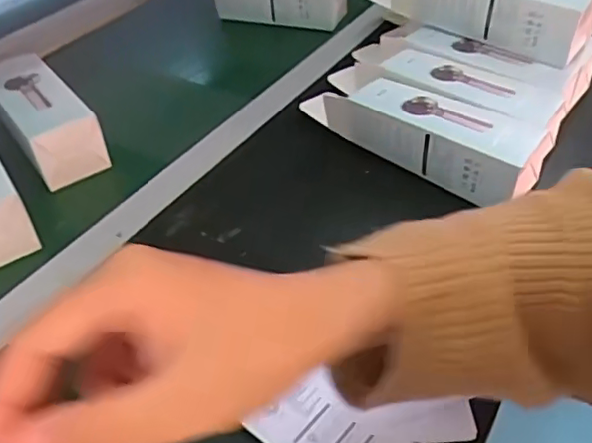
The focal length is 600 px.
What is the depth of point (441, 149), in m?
0.498
